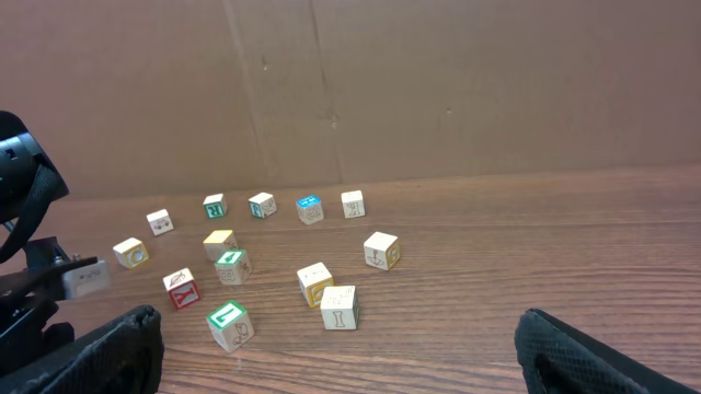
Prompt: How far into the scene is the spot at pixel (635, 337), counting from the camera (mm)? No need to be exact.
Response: 282

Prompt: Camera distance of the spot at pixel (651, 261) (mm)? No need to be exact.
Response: 355

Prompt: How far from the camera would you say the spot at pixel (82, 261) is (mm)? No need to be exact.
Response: 305

